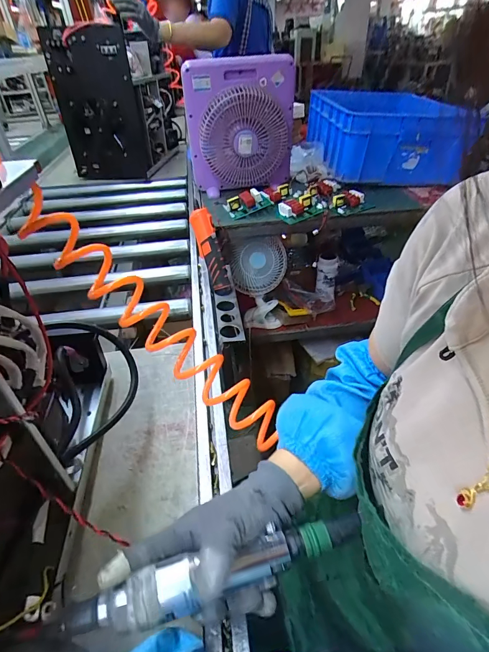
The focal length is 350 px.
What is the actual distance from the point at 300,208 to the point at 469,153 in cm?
57.1

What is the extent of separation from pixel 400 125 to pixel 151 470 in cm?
109.7

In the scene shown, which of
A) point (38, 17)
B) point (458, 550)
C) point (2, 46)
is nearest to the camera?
point (458, 550)

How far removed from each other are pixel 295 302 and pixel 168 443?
0.833 meters

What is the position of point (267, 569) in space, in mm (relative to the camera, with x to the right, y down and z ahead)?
(18, 197, 285)

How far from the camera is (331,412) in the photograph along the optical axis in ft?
1.156

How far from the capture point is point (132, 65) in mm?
1143

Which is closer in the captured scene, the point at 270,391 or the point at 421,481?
the point at 421,481

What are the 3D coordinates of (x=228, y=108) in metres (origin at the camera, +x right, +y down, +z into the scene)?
(-0.045, -0.594, 0.964)

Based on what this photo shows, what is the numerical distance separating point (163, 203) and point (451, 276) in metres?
1.124

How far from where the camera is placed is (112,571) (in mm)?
274

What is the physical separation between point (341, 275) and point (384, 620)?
116.0 cm

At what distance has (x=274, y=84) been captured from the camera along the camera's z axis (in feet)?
3.234

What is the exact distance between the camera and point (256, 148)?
1.040 m

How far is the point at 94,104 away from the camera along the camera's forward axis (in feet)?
3.945

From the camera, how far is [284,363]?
1.289 metres

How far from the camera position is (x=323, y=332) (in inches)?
49.83

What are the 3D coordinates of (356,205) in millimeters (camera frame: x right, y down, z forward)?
(321, -344, 1010)

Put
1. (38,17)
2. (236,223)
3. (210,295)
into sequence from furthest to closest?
(38,17), (236,223), (210,295)

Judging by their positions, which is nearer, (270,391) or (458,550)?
(458,550)

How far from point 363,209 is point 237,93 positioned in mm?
470

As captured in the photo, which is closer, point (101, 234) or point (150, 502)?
point (150, 502)

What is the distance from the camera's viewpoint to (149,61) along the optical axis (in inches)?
50.54
